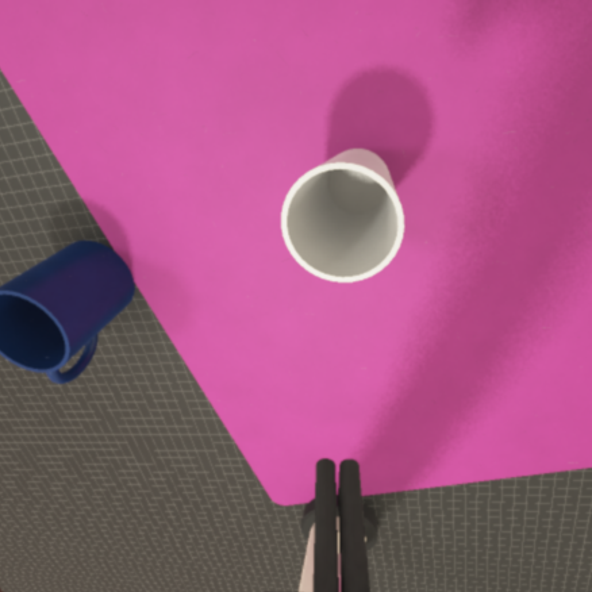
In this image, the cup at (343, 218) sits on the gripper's right.
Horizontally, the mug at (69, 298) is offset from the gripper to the left.
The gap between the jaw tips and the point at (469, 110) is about twenty-seven centimetres.
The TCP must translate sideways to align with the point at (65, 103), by twenty centimetres to the left.
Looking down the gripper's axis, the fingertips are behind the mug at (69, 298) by twenty-two centimetres.
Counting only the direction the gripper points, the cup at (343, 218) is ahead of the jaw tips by twenty-five centimetres.
